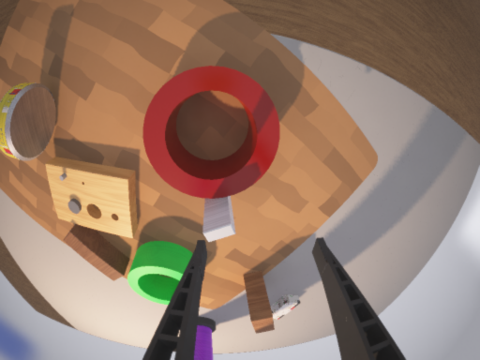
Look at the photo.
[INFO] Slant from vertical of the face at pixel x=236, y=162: 0 deg
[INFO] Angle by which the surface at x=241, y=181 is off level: 0 deg
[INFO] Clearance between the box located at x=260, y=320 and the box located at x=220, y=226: 0.17 meters
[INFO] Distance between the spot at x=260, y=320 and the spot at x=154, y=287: 0.17 meters
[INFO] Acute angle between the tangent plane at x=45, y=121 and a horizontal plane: 90 deg
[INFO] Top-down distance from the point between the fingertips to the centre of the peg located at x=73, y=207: 0.22 meters
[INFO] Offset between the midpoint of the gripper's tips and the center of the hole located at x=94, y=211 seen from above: 0.19 meters
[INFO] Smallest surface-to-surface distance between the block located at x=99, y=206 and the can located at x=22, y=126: 0.02 meters
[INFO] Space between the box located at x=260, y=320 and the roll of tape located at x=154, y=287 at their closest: 0.07 meters
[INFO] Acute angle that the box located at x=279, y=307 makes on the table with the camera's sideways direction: 63 deg
